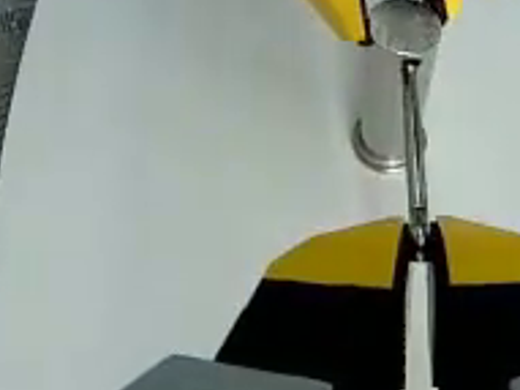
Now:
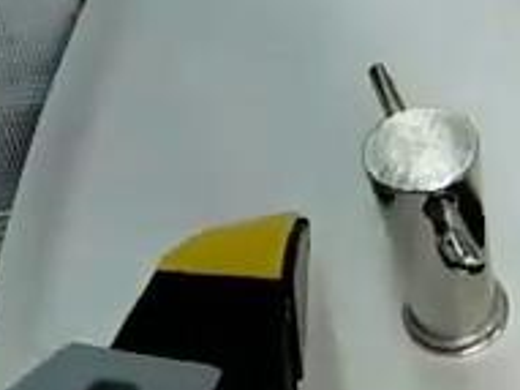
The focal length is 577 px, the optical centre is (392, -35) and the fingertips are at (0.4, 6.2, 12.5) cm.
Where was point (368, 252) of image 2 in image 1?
[334, 81]
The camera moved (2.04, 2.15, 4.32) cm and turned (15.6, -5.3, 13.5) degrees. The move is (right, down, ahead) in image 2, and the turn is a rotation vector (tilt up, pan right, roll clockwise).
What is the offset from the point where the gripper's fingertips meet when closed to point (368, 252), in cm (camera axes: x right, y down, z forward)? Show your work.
Same point in image 1: (334, 81)
Lens distortion: noticeable, but triangulation still works here
With the camera's turn undone = (334, 81) rotated by (-15.6, 5.3, -13.5) degrees = (435, 262)
Disparity in x = 435 - 368 = 67 px
Pixels from centre = 435 - 392 = 43 px
Depth = (focal length · move right - pixels from centre · move ahead) / disparity = (577 · 2.04 - 43 · 4.32) / 67 = (1177.08 - 185.76) / 67 = 991.32 / 67 = 14.8 cm
Right of the camera ≈ -0.7 cm
Down from the camera ≈ 8.1 cm
Offset = (right, down, depth) - fingertips = (-0.7, 8.1, 14.8) - (0.4, 6.2, 12.5) = (-1.1, 1.9, 2.3) cm
Would closing now pinch that exact spot? no
